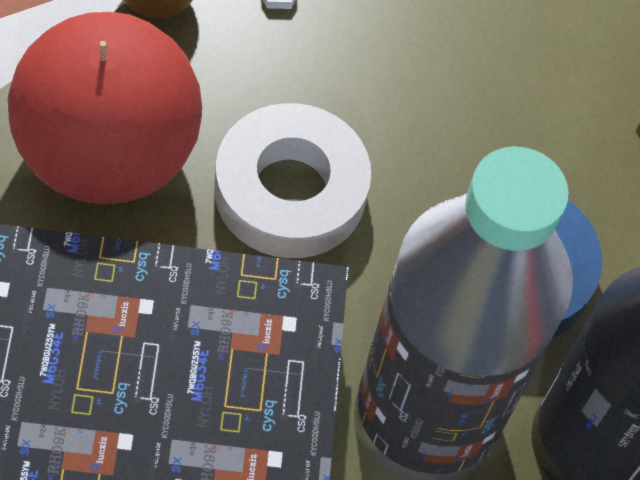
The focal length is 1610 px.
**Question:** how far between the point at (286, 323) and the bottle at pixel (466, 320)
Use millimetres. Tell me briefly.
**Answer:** The Euclidean distance from the point at (286, 323) to the bottle at pixel (466, 320) measures 131 millimetres.

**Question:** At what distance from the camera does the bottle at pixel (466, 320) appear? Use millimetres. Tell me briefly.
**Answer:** From where the picture was taken, the bottle at pixel (466, 320) is about 527 millimetres away.

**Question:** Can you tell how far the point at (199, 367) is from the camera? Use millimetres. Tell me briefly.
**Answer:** In this image, the depth of the point at (199, 367) is roughly 630 millimetres.

